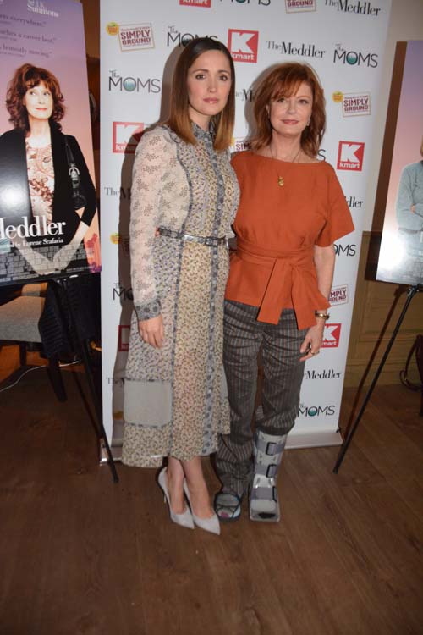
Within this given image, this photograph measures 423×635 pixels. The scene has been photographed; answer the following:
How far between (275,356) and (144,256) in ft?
2.05

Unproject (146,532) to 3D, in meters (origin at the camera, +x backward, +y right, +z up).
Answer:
(-1.79, -0.24, -0.79)

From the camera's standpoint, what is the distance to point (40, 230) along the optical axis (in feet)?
5.44

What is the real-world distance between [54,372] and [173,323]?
1.41 meters

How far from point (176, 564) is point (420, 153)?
1.81m

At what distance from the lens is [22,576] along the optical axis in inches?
62.0

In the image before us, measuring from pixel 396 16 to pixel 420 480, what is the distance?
236cm

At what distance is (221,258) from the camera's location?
1.57m

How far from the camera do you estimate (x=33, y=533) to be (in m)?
1.76

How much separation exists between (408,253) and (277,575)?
4.43 feet

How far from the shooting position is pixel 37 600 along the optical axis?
1.49 metres

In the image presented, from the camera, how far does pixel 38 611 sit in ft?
4.77

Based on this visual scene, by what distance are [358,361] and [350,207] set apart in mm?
1209

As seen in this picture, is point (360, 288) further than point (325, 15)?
Yes

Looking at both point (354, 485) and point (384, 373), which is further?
point (384, 373)

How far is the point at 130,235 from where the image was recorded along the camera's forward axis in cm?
142

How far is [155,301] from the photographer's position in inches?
57.4

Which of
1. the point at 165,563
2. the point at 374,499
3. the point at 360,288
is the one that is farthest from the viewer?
the point at 360,288

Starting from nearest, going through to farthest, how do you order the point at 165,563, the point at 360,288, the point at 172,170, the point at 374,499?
the point at 172,170, the point at 165,563, the point at 374,499, the point at 360,288

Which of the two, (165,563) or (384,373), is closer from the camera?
(165,563)

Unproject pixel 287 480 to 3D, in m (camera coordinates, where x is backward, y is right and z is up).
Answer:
(-2.14, 0.33, -0.72)

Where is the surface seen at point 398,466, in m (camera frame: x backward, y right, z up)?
(-2.26, 0.87, -0.69)

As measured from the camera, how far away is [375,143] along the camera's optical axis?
2.73 m
